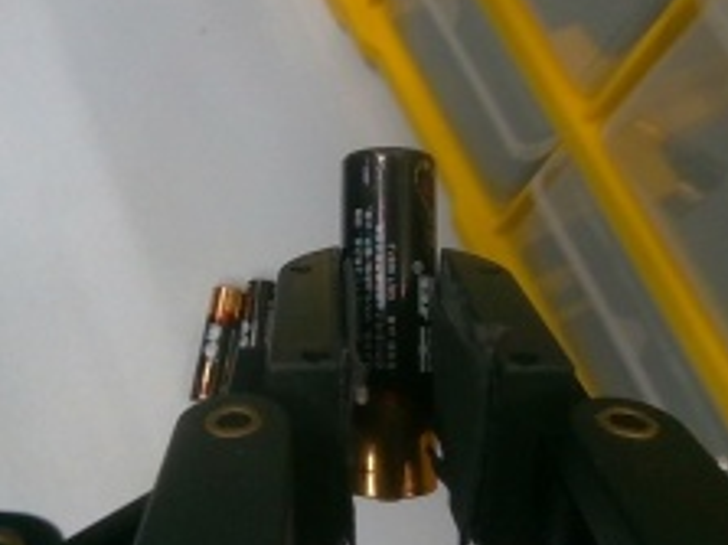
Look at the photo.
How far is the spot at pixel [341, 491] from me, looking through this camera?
around 74 millimetres
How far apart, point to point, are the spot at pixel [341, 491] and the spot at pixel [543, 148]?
around 178 millimetres
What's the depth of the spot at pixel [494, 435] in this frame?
around 72 millimetres
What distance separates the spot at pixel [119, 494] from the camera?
around 281 millimetres
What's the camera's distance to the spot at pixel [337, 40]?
around 350 millimetres
